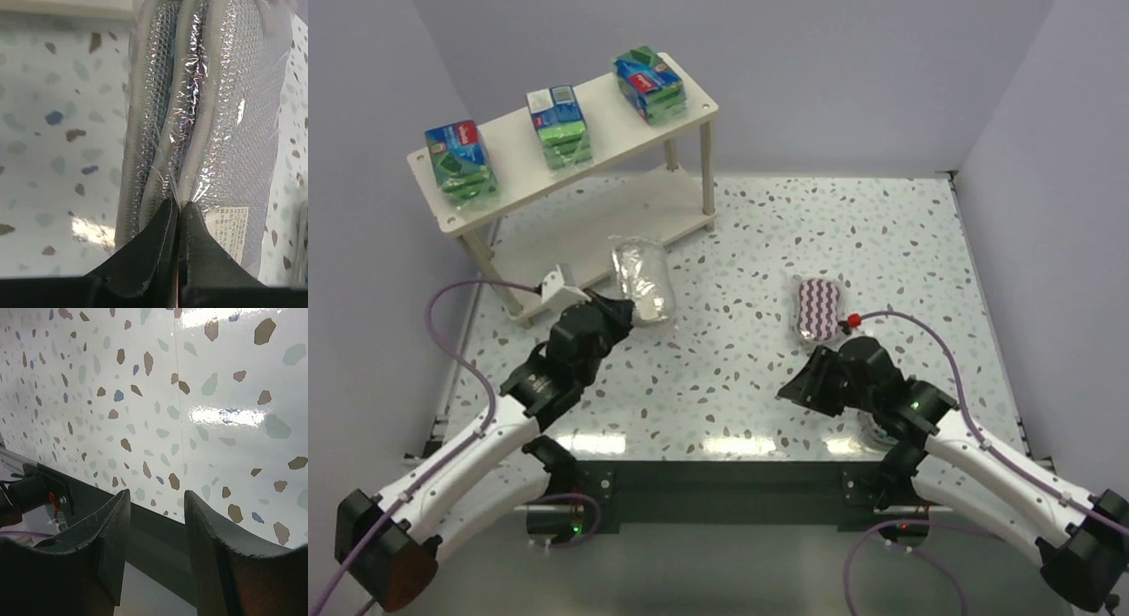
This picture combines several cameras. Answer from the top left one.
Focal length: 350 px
the pack located at [203, 87] or the surface at [150, 228] in front:
The surface at [150, 228].
point-to-point distance the surface at [67, 254]–the pack located at [203, 87]:
21.0 centimetres.
depth of the surface at [178, 234]:
11.3 centimetres.
larger camera distance the surface at [248, 105] or the surface at [75, 69]:
The surface at [75, 69].
measured depth of the surface at [0, 11]:
30.7 centimetres.
range to the surface at [100, 25]:
35.9 centimetres.
